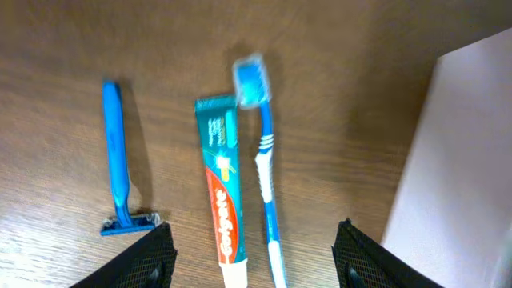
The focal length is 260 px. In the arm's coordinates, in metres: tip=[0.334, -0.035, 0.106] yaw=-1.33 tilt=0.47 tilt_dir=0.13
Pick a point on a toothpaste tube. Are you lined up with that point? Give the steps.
Toothpaste tube: pixel (222, 203)
Going straight down, the gripper lands at: (247, 188)
Offset right in the picture ≈ -0.018 m
Offset up in the picture ≈ -0.009 m
Picture right, in the arm's axes = (cos(yaw), sin(yaw)) = (cos(-1.33), sin(-1.33)) = (0.238, -0.971)
Picture up, in the arm's axes = (-sin(yaw), cos(yaw)) = (0.971, 0.238)
Move = offset right · picture right + offset up · picture up = -0.018 · (0.238, -0.971) + (-0.009) · (0.971, 0.238) = (-0.013, 0.015) m
Goal = tip + move = (0.334, -0.035) + (-0.013, 0.015) = (0.321, -0.020) m
Distance to move = √((-0.013)² + 0.015²) = 0.01985 m
Lined up (within 0.02 m)? 0.01985 < 0.02, so yes
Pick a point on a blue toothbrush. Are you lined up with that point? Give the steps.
Blue toothbrush: pixel (264, 160)
Going straight down, the gripper lands at: (247, 188)
Offset right in the picture ≈ 0.013 m
Offset up in the picture ≈ 0.023 m
Picture right, in the arm's axes = (cos(yaw), sin(yaw)) = (cos(-1.33), sin(-1.33)) = (0.238, -0.971)
Picture up, in the arm's axes = (-sin(yaw), cos(yaw)) = (0.971, 0.238)
Move = offset right · picture right + offset up · picture up = 0.013 · (0.238, -0.971) + 0.023 · (0.971, 0.238) = (0.025, -0.007) m
Goal = tip + move = (0.334, -0.035) + (0.025, -0.007) = (0.359, -0.042) m
Distance to move = √(0.025² + (-0.007)²) = 0.026 m
Lined up (within 0.02 m)? 0.026 ≥ 0.02, so no
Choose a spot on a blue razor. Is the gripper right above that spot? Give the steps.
Blue razor: pixel (116, 163)
Going straight down, the gripper lands at: (247, 188)
Offset right in the picture ≈ -0.095 m
Offset up in the picture ≈ 0.019 m
Picture right, in the arm's axes = (cos(yaw), sin(yaw)) = (cos(-1.33), sin(-1.33)) = (0.238, -0.971)
Picture up, in the arm's axes = (-sin(yaw), cos(yaw)) = (0.971, 0.238)
Move = offset right · picture right + offset up · picture up = -0.095 · (0.238, -0.971) + 0.019 · (0.971, 0.238) = (-0.004, 0.097) m
Goal = tip + move = (0.334, -0.035) + (-0.004, 0.097) = (0.330, 0.062) m
Distance to move = √((-0.004)² + 0.097²) = 0.097 m
Lined up (within 0.02 m)? 0.097 ≥ 0.02, so no
